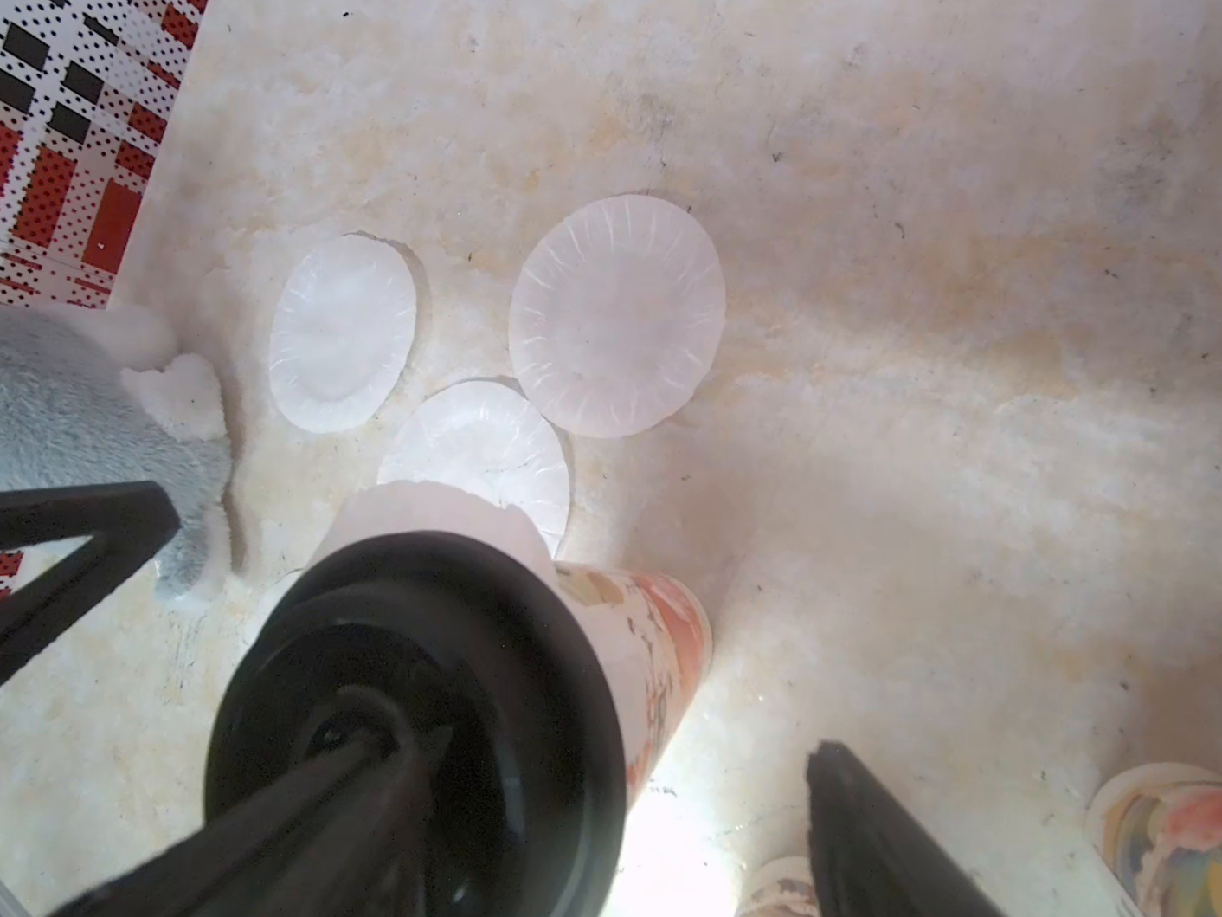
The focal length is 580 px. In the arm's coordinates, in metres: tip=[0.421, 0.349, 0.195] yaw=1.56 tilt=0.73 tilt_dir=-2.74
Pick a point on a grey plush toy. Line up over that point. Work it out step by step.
Grey plush toy: at (66, 410)
Going straight down, the gripper lands at: (623, 791)
Error right in the image: about -0.338 m
Error up in the image: about 0.114 m
Image right, in the arm's axes = (cos(yaw), sin(yaw)) = (cos(1.56), sin(1.56)) = (0.011, 1.000)
Image up, in the arm's axes = (-sin(yaw), cos(yaw)) = (-1.000, 0.011)
Move = error right * image right + error up * image up = -0.338 * (0.011, 1.000) + 0.114 * (-1.000, 0.011) = (-0.118, -0.337) m
New position = tip + move = (0.421, 0.349) + (-0.118, -0.337) = (0.303, 0.012) m
Length of the move = sqrt((-0.118)^2 + (-0.337)^2) = 0.357 m
Lined up before moving (within 0.02 m)? 0.357 >= 0.02, so no
